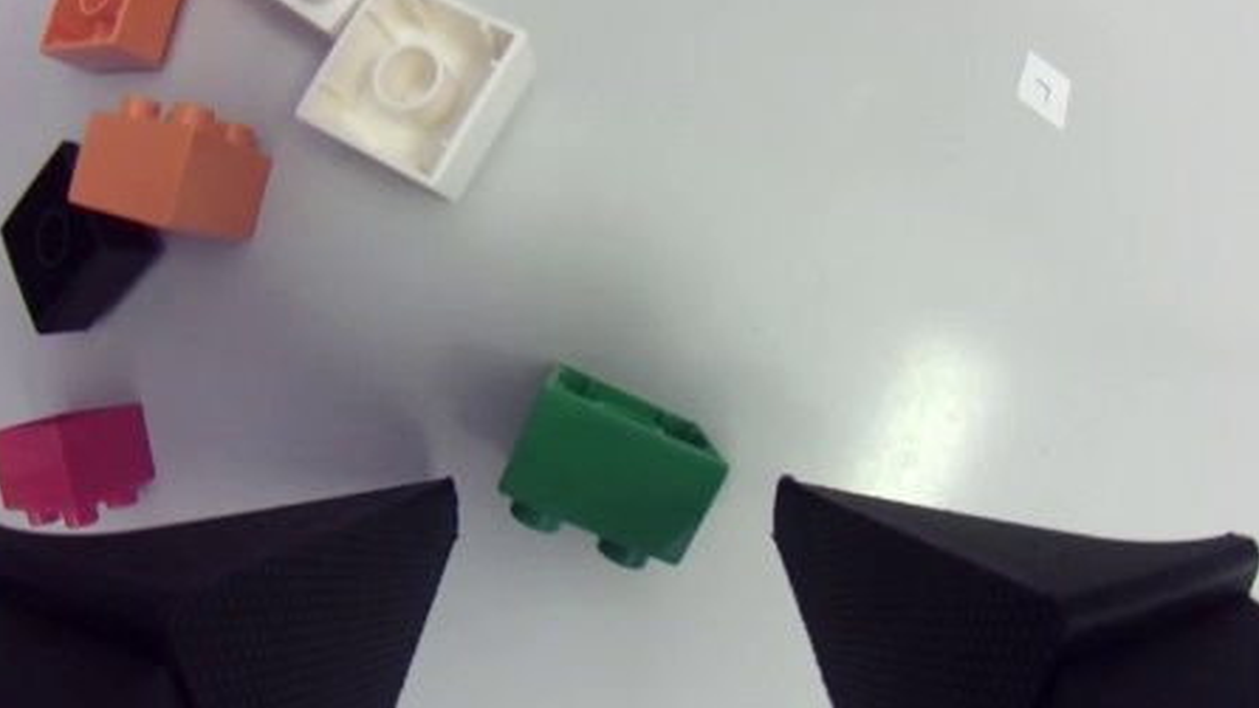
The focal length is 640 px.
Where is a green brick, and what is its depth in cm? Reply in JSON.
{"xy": [613, 472], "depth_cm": 9.6}
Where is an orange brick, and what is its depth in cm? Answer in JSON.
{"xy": [176, 167], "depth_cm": 9.1}
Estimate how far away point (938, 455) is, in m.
0.131
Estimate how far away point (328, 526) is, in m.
0.070
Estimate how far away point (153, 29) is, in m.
0.109
